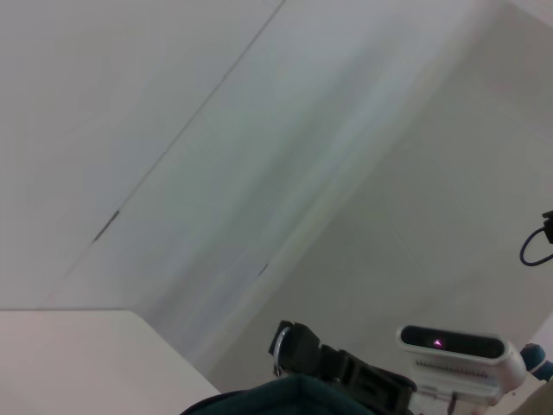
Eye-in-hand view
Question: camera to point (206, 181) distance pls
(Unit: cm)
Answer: 72.5 centimetres.

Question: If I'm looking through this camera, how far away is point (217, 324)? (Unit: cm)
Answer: 129.1 centimetres.

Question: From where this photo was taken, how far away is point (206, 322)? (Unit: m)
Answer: 1.196 metres.

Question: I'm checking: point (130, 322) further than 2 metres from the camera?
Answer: Nope.

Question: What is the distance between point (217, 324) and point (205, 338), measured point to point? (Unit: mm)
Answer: 43 millimetres.

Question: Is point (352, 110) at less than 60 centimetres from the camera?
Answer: Nope.

